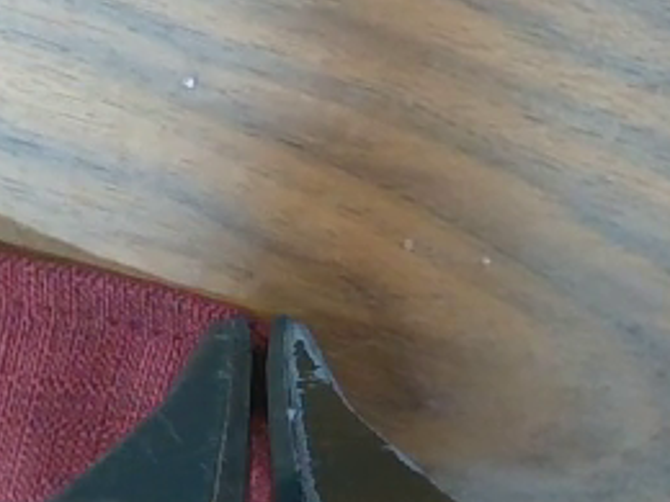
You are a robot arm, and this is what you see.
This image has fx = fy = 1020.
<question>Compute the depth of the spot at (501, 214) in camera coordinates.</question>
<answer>It's roughly 5.9 inches from the lens.</answer>
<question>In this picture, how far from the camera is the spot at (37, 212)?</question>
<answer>6.0 inches, roughly.</answer>
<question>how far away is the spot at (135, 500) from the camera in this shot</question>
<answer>About 3.2 inches from the camera.</answer>
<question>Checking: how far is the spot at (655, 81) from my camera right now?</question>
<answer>Around 5.7 inches.</answer>
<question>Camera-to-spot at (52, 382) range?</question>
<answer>Approximately 6.3 inches.</answer>
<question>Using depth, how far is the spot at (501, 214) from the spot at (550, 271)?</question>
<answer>It comes to 0.4 inches.</answer>
